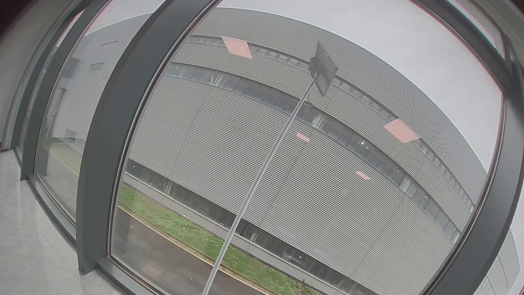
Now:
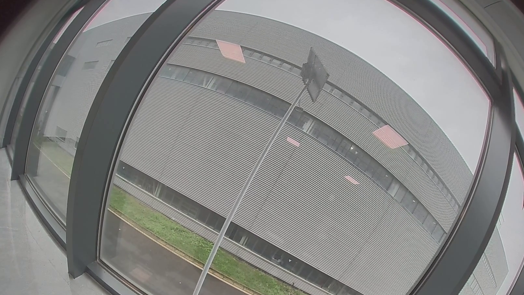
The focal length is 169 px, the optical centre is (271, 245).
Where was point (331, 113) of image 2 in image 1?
[341, 108]
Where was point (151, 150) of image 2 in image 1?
[160, 148]
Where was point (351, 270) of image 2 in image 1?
[362, 267]
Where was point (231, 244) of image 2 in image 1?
[241, 241]
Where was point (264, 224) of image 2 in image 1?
[274, 220]
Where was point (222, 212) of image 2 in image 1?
[232, 209]
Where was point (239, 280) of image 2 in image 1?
[250, 277]
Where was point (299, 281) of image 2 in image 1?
[310, 278]
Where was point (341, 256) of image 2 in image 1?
[352, 252]
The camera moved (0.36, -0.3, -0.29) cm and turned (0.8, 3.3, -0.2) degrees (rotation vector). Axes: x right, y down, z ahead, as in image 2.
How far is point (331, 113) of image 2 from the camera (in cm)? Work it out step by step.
Same point in image 1: (341, 108)
Lens distortion: too large to triangulate
Depth ≈ 43.5 cm
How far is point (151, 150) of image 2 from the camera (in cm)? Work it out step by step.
Same point in image 1: (160, 148)
Lens distortion: too large to triangulate
Depth ≈ 48.1 cm
